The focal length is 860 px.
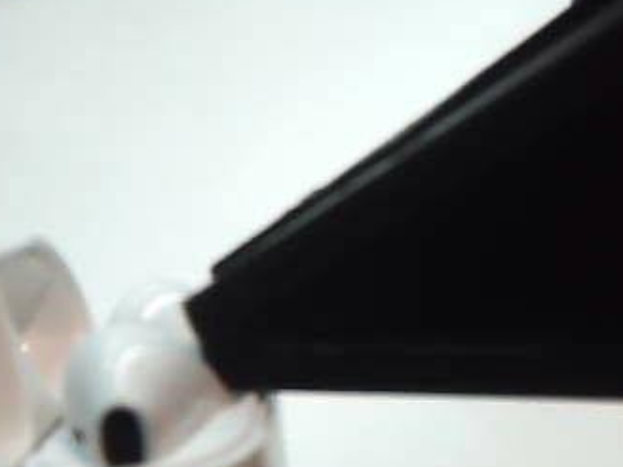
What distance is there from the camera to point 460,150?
0.072 meters

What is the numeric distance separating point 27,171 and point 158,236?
0.271 feet

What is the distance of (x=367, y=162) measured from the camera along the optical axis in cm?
7.8

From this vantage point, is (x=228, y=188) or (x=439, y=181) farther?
(x=228, y=188)

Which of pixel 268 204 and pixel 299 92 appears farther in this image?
pixel 299 92

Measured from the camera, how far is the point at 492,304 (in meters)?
0.074

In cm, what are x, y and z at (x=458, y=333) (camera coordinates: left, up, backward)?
(-1.3, -0.9, -7.6)

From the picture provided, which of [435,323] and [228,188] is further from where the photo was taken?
[228,188]

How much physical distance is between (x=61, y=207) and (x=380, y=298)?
1.170 ft

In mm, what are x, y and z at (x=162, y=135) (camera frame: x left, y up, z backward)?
(83, 54, -477)

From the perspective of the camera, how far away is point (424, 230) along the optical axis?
0.244 ft

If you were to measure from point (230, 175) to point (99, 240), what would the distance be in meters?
0.088

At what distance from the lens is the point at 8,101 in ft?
1.589

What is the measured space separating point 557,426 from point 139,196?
22.3cm

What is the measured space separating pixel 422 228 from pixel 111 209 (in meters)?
0.356

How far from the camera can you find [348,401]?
33.1 cm

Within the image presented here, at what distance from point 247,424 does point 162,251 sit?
32.1 centimetres

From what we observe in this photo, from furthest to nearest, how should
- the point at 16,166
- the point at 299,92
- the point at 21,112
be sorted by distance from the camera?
the point at 299,92
the point at 21,112
the point at 16,166

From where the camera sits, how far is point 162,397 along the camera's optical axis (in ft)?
0.236

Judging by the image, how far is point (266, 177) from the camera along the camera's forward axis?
1.495 ft

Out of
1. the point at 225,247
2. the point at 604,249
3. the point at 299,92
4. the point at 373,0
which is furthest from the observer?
the point at 373,0

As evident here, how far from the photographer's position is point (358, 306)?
3.06 inches

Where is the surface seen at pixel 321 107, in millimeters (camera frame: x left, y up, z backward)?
(-6, 78, -531)
